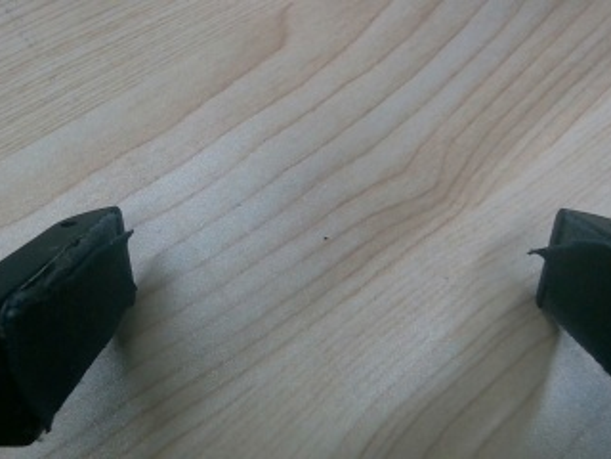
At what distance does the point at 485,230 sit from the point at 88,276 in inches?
3.45

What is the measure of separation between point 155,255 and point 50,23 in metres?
0.086

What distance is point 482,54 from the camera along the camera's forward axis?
123 millimetres

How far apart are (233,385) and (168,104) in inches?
3.02

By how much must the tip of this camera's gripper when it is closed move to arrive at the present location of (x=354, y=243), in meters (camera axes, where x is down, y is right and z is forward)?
(0.001, 0.002, -0.012)

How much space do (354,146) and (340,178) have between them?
0.035 feet

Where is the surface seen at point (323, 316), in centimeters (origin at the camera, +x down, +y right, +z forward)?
(2.0, 0.4, 9.3)

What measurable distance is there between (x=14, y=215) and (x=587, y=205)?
14.4 cm

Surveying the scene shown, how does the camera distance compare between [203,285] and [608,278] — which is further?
[203,285]

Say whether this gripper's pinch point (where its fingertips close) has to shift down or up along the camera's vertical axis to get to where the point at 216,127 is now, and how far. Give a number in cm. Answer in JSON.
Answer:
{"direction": "up", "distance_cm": 3.0}

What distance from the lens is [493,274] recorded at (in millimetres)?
97

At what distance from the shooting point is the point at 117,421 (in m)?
0.085

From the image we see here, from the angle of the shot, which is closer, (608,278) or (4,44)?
(608,278)

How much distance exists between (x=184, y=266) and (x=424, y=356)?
0.191 feet

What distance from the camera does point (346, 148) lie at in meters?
0.110

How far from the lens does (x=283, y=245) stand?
0.100m

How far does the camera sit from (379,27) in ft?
0.416

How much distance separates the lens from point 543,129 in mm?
113

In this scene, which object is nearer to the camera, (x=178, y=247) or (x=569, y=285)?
(x=569, y=285)

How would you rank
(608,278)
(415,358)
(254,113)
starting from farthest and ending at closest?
(254,113), (415,358), (608,278)

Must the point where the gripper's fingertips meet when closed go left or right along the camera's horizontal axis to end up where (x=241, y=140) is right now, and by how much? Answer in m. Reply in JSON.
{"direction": "left", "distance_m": 0.026}

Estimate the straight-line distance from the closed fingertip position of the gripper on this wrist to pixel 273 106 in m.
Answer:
0.041

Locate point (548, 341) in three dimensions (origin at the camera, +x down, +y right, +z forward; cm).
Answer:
(2.5, 5.4, 9.2)

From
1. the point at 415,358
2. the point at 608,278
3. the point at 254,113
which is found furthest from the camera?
the point at 254,113

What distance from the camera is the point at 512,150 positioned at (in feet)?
0.363

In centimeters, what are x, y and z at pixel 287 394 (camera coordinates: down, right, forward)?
(3.5, -0.4, 8.7)

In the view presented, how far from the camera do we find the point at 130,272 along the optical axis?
92 millimetres
